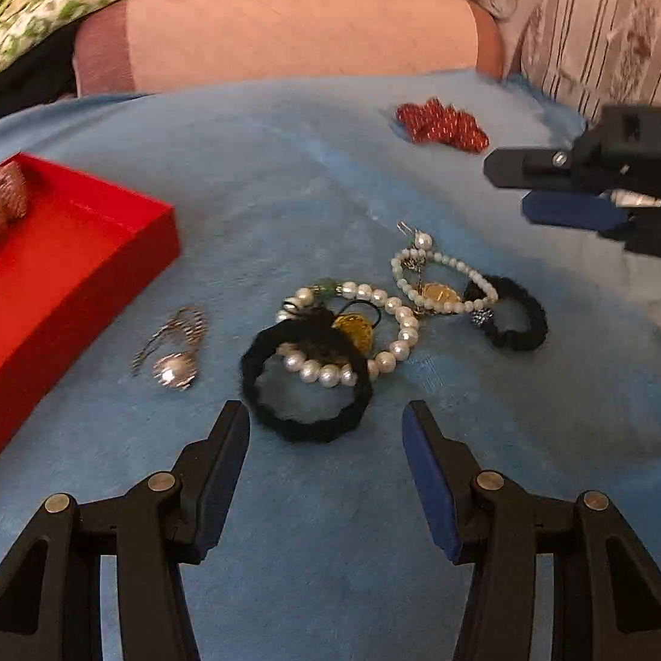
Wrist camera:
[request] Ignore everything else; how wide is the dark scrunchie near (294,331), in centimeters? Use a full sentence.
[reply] A gripper closing on the dark scrunchie near (294,331) needs an opening of about 5.5 cm.
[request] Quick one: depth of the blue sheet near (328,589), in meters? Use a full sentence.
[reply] The camera sees the blue sheet near (328,589) at a depth of 0.109 m.
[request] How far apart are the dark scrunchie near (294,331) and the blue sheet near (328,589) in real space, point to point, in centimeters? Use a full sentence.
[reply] The dark scrunchie near (294,331) and the blue sheet near (328,589) are 11.2 cm apart.
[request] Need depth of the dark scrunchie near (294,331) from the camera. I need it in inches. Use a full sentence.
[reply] The estimated depth of the dark scrunchie near (294,331) from the camera is 6.6 in.
